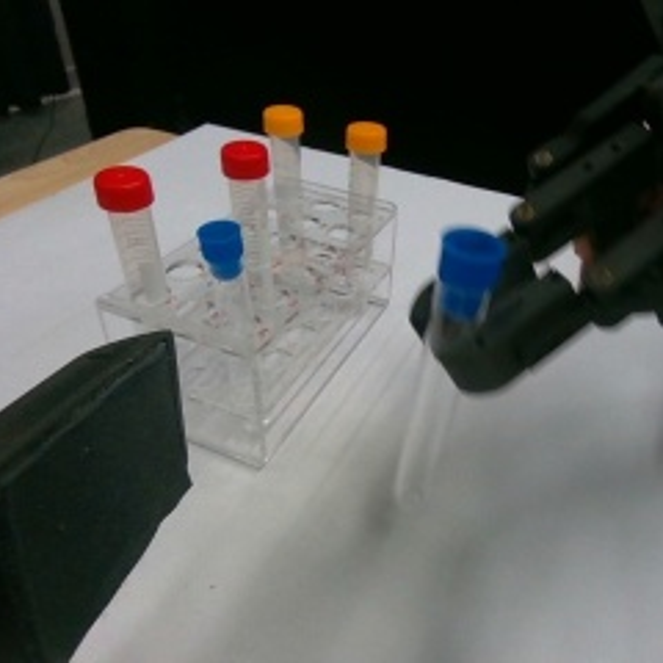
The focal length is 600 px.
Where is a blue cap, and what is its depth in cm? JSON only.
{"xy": [473, 250], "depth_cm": 15.2}
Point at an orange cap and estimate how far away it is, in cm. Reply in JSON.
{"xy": [366, 131], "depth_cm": 32.1}
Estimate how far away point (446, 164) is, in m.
1.03
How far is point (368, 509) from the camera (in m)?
0.27
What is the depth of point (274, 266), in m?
0.30
